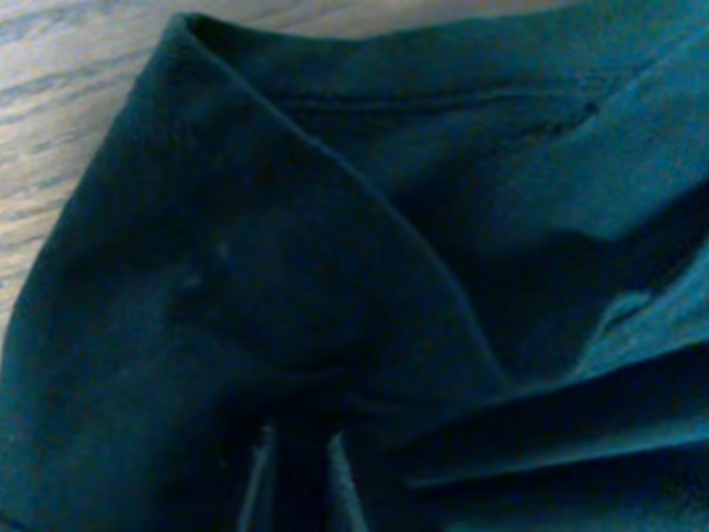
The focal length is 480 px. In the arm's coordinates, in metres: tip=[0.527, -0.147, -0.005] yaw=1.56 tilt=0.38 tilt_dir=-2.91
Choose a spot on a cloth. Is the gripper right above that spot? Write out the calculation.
Cloth: pixel (405, 238)
Where the gripper would land: (292, 417)
Offset right in the picture ≈ 0.024 m
Offset up in the picture ≈ 0.039 m
Picture right, in the arm's axes = (cos(yaw), sin(yaw)) = (cos(1.56), sin(1.56)) = (0.011, 1.000)
Picture up, in the arm's axes = (-sin(yaw), cos(yaw)) = (-1.000, 0.011)
Move = offset right · picture right + offset up · picture up = 0.024 · (0.011, 1.000) + 0.039 · (-1.000, 0.011) = (-0.039, 0.024) m
Target = tip + move = (0.527, -0.147) + (-0.039, 0.024) = (0.488, -0.123) m
Length of the move = √((-0.039)² + 0.024²) = 0.046 m
Lined up (within 0.02 m)? 0.046 ≥ 0.02, so no
